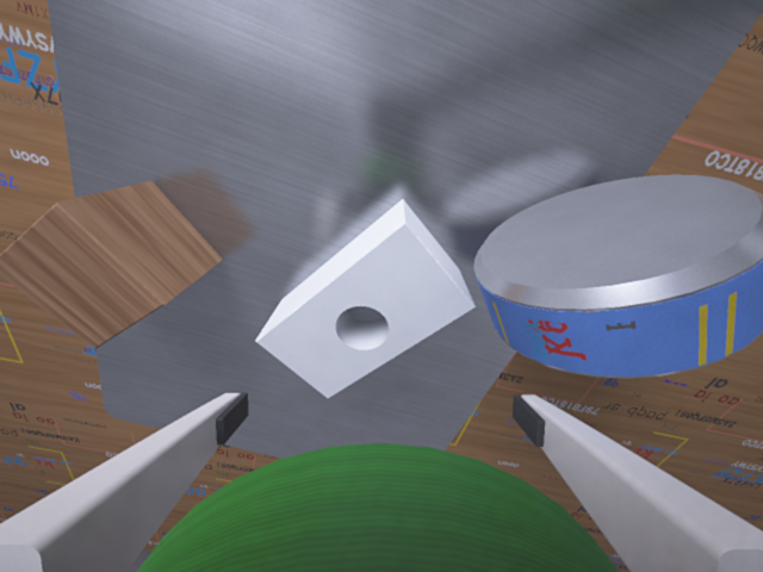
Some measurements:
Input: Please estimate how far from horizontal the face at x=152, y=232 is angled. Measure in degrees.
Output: 90
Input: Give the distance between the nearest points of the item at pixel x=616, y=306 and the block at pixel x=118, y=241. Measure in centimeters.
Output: 12.7
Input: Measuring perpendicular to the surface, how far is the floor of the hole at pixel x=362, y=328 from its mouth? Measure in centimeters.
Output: 2.3
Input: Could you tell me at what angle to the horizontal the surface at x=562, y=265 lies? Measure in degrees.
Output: 90
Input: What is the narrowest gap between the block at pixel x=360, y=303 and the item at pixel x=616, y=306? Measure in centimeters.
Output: 0.4
